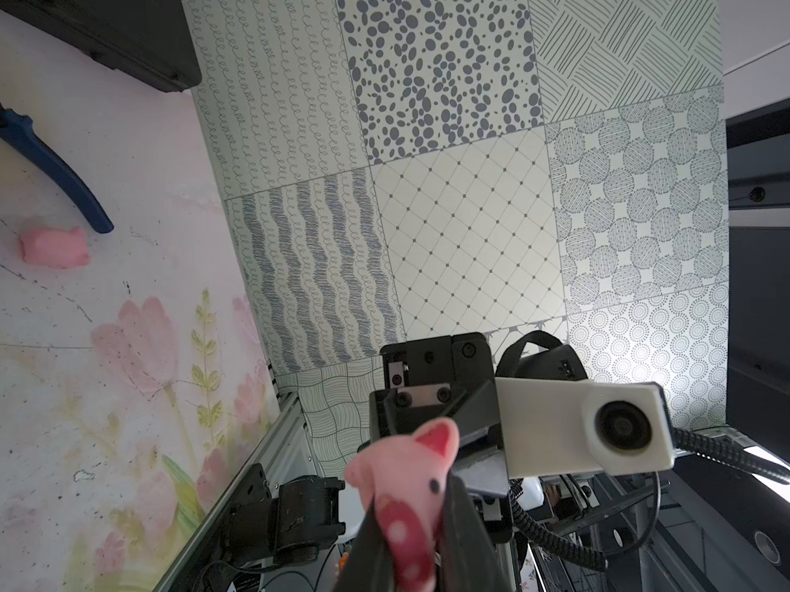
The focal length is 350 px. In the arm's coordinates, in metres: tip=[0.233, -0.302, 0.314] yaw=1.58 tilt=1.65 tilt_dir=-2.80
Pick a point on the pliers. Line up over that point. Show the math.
Pliers: at (11, 140)
Where the gripper would land: left of the image
Offset right in the image: about -0.226 m, after correcting for the viewing angle (in raw pixels, the point is right of the landing spot)
Offset up in the image: about 0.207 m
Image right, in the arm's axes = (cos(yaw), sin(yaw)) = (cos(1.58), sin(1.58)) = (-0.009, 1.000)
Image up, in the arm's axes = (-sin(yaw), cos(yaw)) = (-1.000, -0.009)
Move = offset right * image right + offset up * image up = -0.226 * (-0.009, 1.000) + 0.207 * (-1.000, -0.009) = (-0.205, -0.228) m
Goal = tip + move = (0.233, -0.302) + (-0.205, -0.228) = (0.028, -0.530) m
Length of the move = sqrt((-0.205)^2 + (-0.228)^2) = 0.307 m
Lined up before moving (within 0.02 m)? 0.307 >= 0.02, so no
